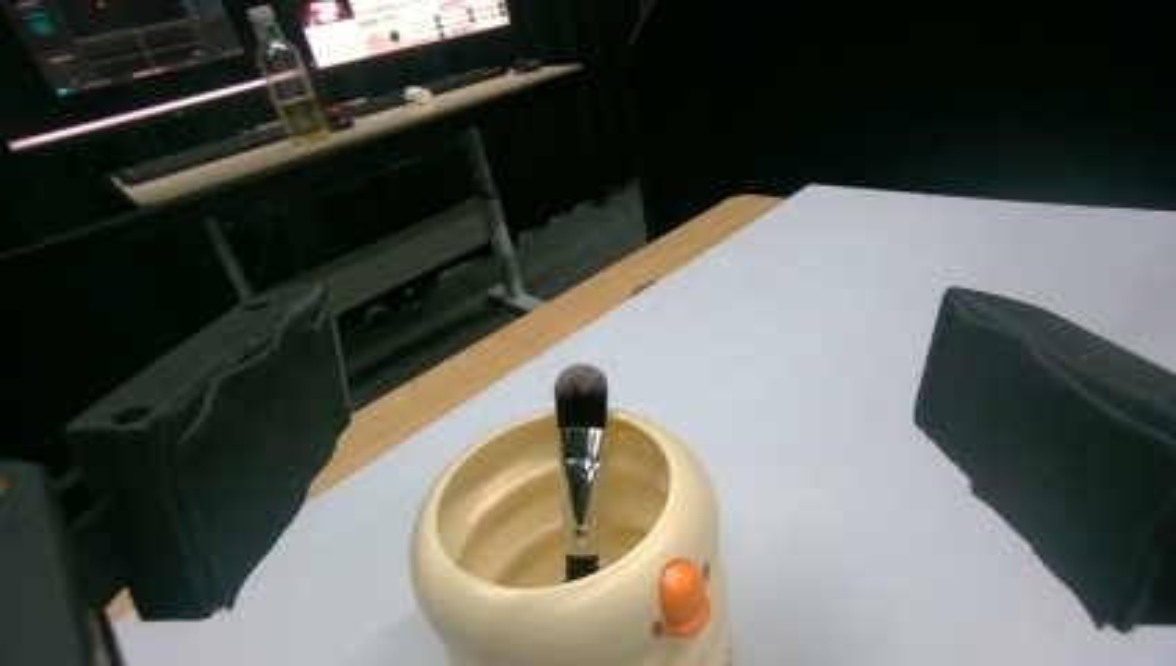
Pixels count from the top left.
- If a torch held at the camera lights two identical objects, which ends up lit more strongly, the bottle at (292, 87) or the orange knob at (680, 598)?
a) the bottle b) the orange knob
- b
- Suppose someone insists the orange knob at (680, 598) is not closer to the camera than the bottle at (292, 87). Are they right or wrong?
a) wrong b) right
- a
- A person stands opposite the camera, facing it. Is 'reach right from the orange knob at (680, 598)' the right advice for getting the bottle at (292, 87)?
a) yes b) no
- a
